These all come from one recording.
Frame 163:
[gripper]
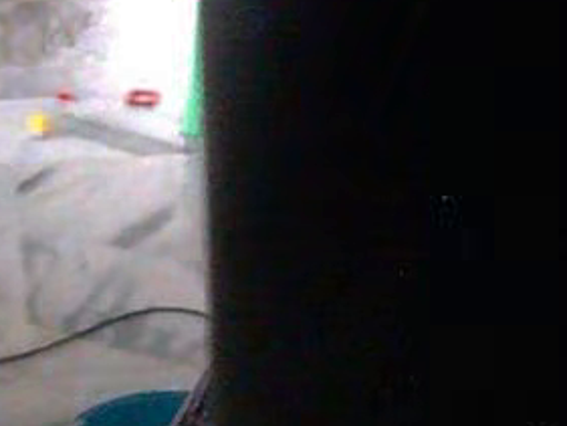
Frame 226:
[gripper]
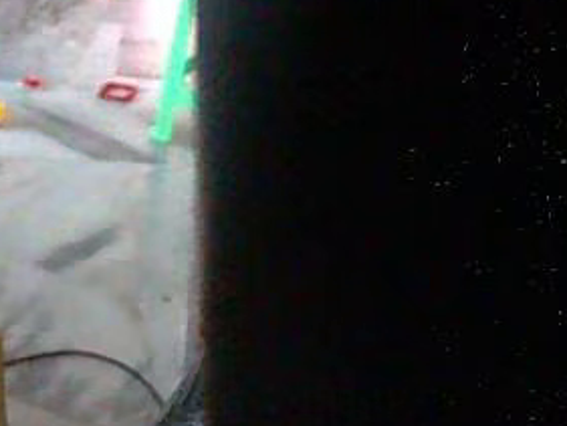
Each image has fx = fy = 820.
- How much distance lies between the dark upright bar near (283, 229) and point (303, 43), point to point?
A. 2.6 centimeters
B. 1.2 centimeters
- B.
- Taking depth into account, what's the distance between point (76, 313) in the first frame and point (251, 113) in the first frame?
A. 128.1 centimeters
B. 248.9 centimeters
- A.
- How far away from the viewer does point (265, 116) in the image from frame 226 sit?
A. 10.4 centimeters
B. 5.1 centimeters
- B.
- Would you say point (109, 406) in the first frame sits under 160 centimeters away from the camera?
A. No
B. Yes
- B.
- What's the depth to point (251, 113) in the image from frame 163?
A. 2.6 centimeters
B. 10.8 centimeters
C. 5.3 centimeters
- C.
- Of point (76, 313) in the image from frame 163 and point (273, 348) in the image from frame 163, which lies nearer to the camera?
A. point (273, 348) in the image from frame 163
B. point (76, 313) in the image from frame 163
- A.
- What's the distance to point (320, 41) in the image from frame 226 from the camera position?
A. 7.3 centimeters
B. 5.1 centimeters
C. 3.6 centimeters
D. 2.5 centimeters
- B.
